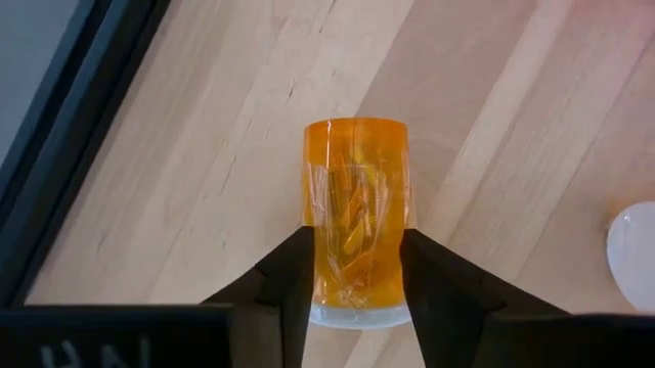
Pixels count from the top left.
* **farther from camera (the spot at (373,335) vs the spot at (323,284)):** The spot at (373,335)
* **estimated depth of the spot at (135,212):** 6.0 in
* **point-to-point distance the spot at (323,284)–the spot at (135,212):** 4.1 in
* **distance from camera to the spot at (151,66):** 6.0 in
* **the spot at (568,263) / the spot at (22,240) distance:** 9.3 in
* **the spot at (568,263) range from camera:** 5.5 in
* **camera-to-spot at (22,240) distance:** 5.6 in
